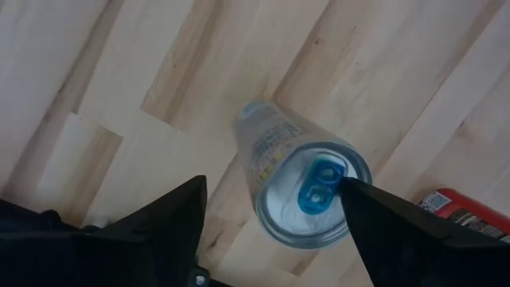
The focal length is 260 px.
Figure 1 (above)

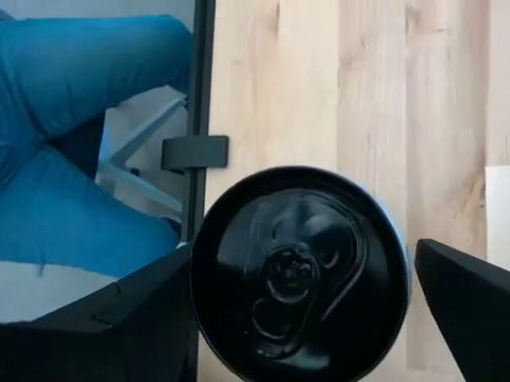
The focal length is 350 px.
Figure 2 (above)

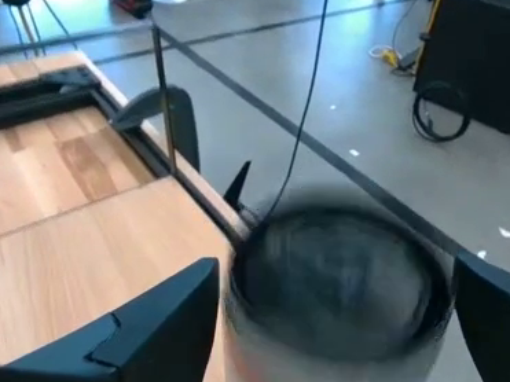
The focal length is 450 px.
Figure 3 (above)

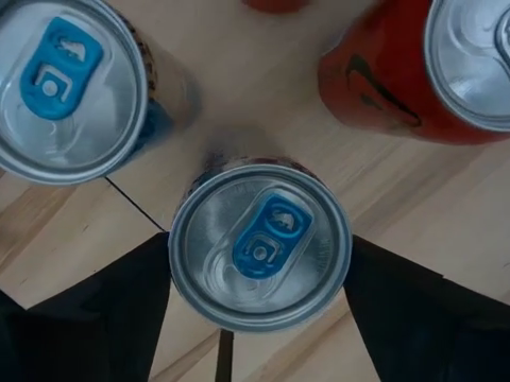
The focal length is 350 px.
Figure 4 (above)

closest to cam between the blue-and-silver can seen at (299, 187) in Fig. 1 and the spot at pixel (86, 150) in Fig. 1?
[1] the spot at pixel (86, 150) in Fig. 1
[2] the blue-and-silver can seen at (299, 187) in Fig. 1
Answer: [2]
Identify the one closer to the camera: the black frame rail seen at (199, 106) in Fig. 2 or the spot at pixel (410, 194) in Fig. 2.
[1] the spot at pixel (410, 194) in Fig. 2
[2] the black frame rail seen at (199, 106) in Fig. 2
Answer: [1]
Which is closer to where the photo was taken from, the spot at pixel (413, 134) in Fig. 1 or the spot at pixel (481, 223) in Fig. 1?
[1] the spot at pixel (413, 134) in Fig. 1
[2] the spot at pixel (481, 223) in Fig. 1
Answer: [2]
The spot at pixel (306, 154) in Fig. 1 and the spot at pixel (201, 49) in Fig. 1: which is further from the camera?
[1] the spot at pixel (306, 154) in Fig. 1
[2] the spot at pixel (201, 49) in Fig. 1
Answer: [2]
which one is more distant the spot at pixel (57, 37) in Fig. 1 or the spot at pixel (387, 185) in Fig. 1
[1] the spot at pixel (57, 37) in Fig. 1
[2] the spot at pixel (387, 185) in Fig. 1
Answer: [2]
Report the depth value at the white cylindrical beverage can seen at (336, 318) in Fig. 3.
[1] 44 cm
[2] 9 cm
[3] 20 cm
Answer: [2]
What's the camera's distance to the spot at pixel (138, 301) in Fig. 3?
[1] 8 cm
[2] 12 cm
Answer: [1]
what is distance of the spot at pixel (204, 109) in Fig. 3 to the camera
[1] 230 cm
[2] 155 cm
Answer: [1]
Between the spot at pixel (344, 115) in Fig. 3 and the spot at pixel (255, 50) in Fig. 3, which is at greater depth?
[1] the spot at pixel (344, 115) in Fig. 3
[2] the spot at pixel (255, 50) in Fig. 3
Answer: [2]
